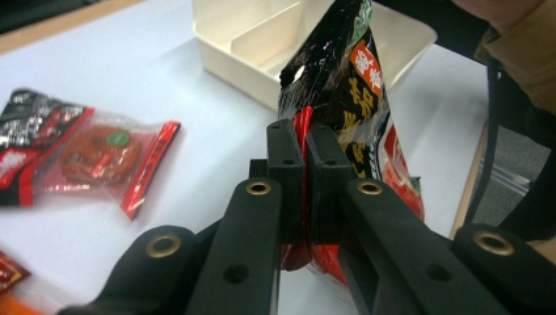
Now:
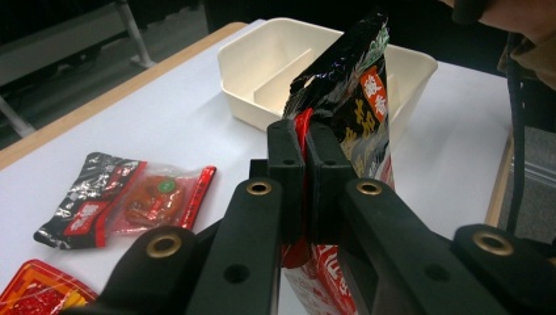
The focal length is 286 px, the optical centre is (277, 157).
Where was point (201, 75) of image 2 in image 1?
[168, 17]
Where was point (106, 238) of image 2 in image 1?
[35, 195]
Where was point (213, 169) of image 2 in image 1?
[176, 125]
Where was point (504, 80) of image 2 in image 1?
[483, 68]
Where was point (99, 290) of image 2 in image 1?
[21, 259]
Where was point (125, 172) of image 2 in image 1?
[65, 118]
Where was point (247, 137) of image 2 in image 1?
[219, 93]
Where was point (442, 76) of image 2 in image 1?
[429, 56]
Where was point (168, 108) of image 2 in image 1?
[125, 49]
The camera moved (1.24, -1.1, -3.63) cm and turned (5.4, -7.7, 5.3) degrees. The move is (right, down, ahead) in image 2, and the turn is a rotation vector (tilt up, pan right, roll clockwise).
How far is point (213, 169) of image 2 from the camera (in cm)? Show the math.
In image 1: (176, 125)
Lens distortion: small
Without the rotation = (176, 125) rotated by (-5.4, 7.7, -5.3) degrees = (217, 160)
Disparity in y = 160 − 169 = -9 px, too small to triangulate
Depth ≈ 32.9 cm
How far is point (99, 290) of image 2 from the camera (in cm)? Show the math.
In image 1: (21, 259)
Lens distortion: small
Without the rotation = (21, 259) rotated by (-5.4, 7.7, -5.3) degrees = (85, 299)
Disparity in x = 85 − 99 = -14 px
Pixels from centre = 85 − 277 = -192 px
Depth = (focal length × move right − pixels from centre × move ahead) / disparity = (286 × 1.24 − (-192) × (-3.63)) / (-14) = (354.64 − 696.96) / (-14) = -342.32 / (-14) = 24.5 cm
